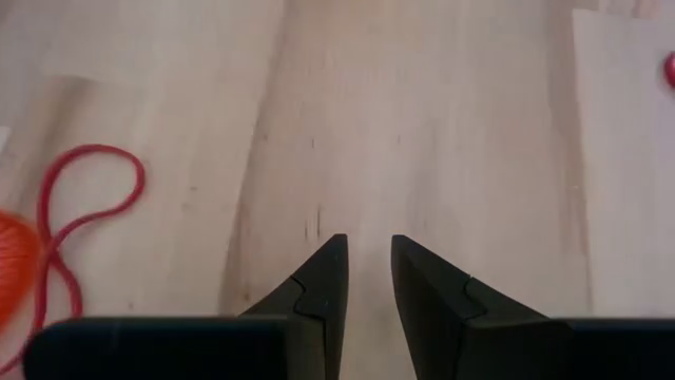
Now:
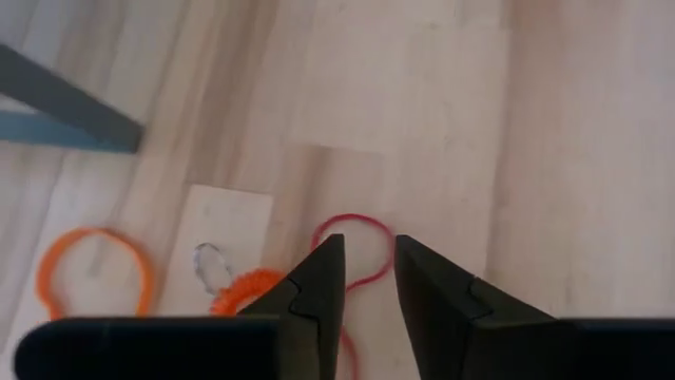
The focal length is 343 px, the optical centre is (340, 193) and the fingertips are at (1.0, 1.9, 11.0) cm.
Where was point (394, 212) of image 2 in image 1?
[149, 147]
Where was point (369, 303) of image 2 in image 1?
[105, 238]
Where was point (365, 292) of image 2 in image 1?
[102, 227]
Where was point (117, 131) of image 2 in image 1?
out of view
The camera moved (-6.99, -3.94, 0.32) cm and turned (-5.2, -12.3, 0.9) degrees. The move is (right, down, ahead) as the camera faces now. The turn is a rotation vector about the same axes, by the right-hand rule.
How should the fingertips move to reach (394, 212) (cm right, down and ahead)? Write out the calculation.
Same point in image 1: (149, 147)
Lens distortion: small
Corrected for the turn = (149, 147) rotated by (5.2, 12.3, -0.9) degrees = (233, 123)
Shift in x = 233 - 394 = -161 px
Pixels from centre = 233 - 340 = -107 px
Depth = (focal length * move right - pixels from centre * move ahead) / shift = (343 * (-6.99) - (-107) * 0.32) / (-161) = (-2397.57 - (-34.24)) / (-161) = -2363.33 / (-161) = 14.7 cm
Right of the camera = (x - centre x) * depth / focal length = (394 - 340) * 14.7 / 343 = 2.3 cm
Down from the camera = (y - centre y) * depth / focal length = (212 - 193) * 14.7 / 343 = 0.8 cm
From the fingertips = (right, down, depth) - fingertips = (2.3, 0.8, 14.7) - (1.0, 1.9, 11.0) = (1.3, -1.1, 3.7) cm
Would the fingertips close on that exact spot? no
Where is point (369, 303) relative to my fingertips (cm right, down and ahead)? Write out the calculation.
Same point in image 1: (105, 238)
Lens distortion: small
Corrected for the turn = (105, 238) rotated by (5.2, 12.3, -0.9) degrees = (202, 206)
Shift in x = 202 - 369 = -167 px
Pixels from centre = 202 - 340 = -138 px
Depth = (focal length * move right - pixels from centre * move ahead) / shift = (343 * (-6.99) - (-138) * 0.32) / (-167) = (-2397.57 - (-44.16)) / (-167) = -2353.41 / (-167) = 14.1 cm
Right of the camera = (x - centre x) * depth / focal length = (369 - 340) * 14.1 / 343 = 1.2 cm
Down from the camera = (y - centre y) * depth / focal length = (303 - 193) * 14.1 / 343 = 4.5 cm
From the fingertips = (right, down, depth) - fingertips = (1.2, 4.5, 14.1) - (1.0, 1.9, 11.0) = (0.2, 2.6, 3.1) cm
Would the fingertips close on that exact spot? no
